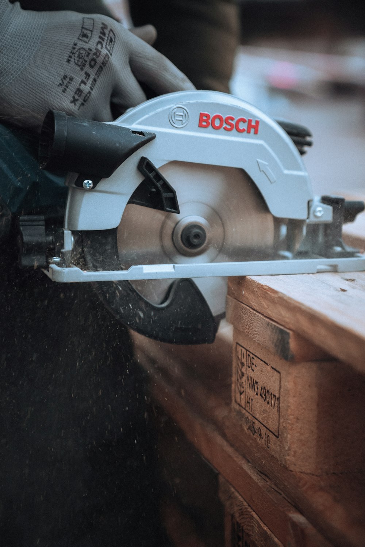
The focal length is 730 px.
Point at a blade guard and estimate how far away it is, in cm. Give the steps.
Position in the image: (198, 143)
Edges: (69, 176), (292, 143)
Span in pixels = sqrt((292 - 69)^2 + (176 - 143)^2) = 225 px
Actual span ≈ 18.7 cm
Distance from the camera = focal length * actual span / span in pixels = 730 * 18.7 / 225 = 60.7 cm
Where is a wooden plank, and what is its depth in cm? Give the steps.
Position in the image: (272, 334)
Edges: (227, 308), (330, 357)
Span in pixels = sqrt((330 - 227)^2 + (357 - 308)^2) = 114 px
Actual span ≈ 8.8 cm
Distance from the camera = focal length * actual span / span in pixels = 730 * 8.8 / 114 = 56.4 cm
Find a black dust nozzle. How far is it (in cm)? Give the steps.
Position in the image: (87, 144)
Edges: (40, 142), (151, 140)
Span in pixels = sqrt((151 - 40)^2 + (142 - 140)^2) = 111 px
Actual span ≈ 8.5 cm
Distance from the camera = focal length * actual span / span in pixels = 730 * 8.5 / 111 = 55.9 cm
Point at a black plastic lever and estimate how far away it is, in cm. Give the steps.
Position in the image: (154, 189)
Edges: (138, 163), (169, 212)
Span in pixels = sqrt((169 - 138)^2 + (212 - 163)^2) = 58 px
Actual span ≈ 4.7 cm
Distance from the camera = focal length * actual span / span in pixels = 730 * 4.7 / 58 = 59.2 cm
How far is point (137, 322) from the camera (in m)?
0.61
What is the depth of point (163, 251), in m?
0.62
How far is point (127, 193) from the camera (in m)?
0.59
